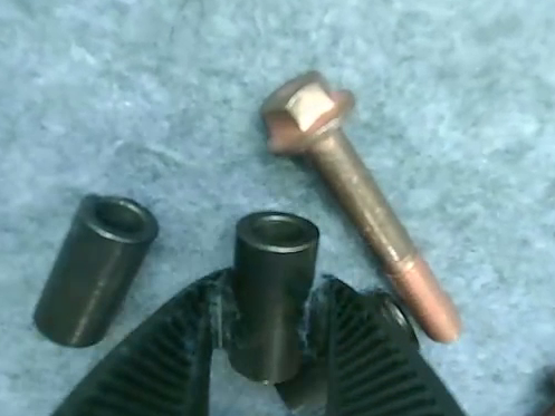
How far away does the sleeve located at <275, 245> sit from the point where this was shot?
10.2 cm
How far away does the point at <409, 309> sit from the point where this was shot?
12.7 cm
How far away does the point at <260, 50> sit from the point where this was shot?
10.4 cm
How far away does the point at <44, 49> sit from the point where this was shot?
10.7 cm
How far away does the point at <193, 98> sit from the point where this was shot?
11.0 cm
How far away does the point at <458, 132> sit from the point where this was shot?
10.9 cm
